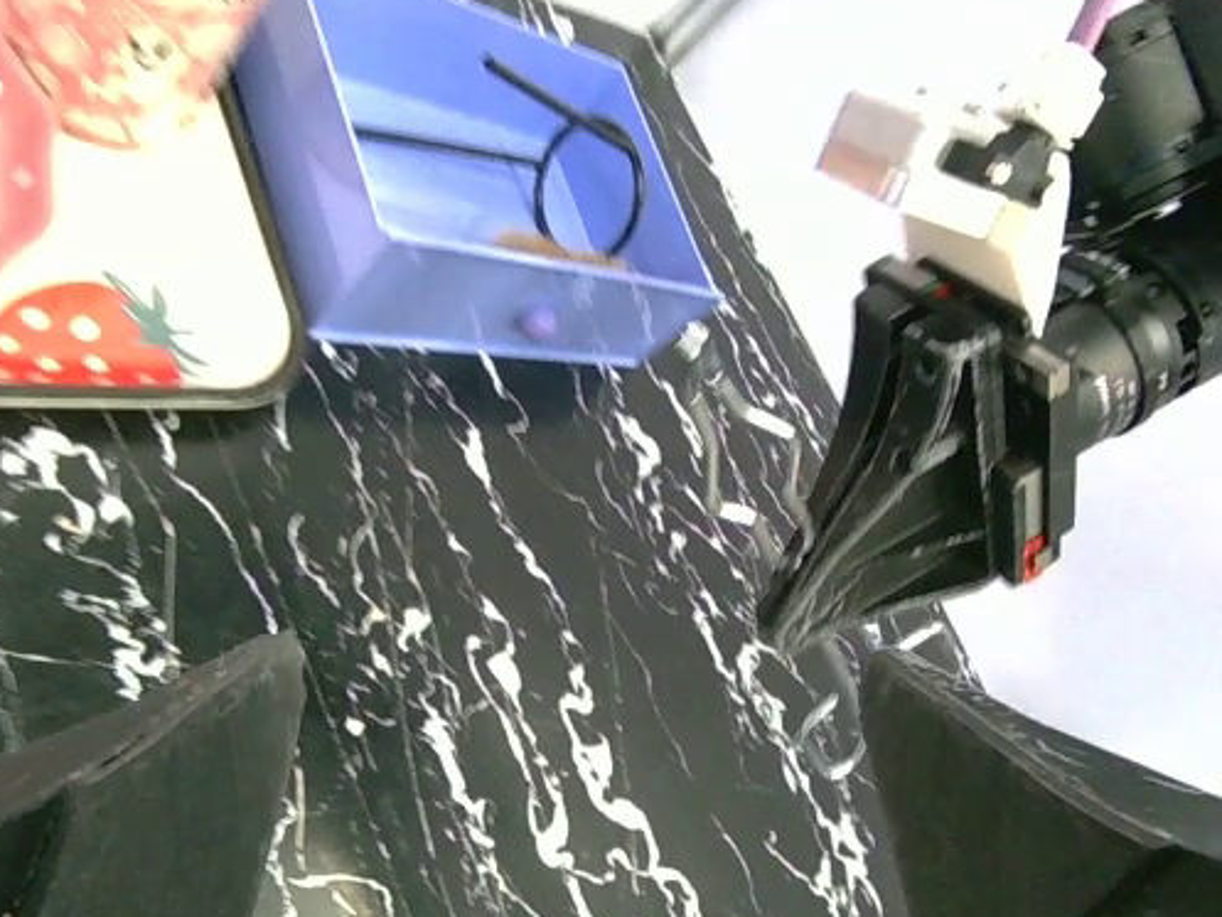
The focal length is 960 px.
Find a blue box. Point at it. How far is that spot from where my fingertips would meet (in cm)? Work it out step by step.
Where the fingertips would meet: at (583, 669), depth ≈ 14.9 cm
Blue box: at (355, 50), depth ≈ 49.3 cm
Forward = object depth − fingertip depth = 49.3 − 14.9 = 34.4 cm
Right of the fingertips ≈ -12.3 cm
Down from the fingertips ≈ -27.5 cm
Total distance = √(forward² + right² + down²) = √(34.4² + (-12.3)² + (-27.5)²) = 45.7 cm
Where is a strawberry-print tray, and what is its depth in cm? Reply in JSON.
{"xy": [146, 301], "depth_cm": 37.6}
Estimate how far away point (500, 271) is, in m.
0.432
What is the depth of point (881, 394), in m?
0.303
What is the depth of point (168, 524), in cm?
35.0
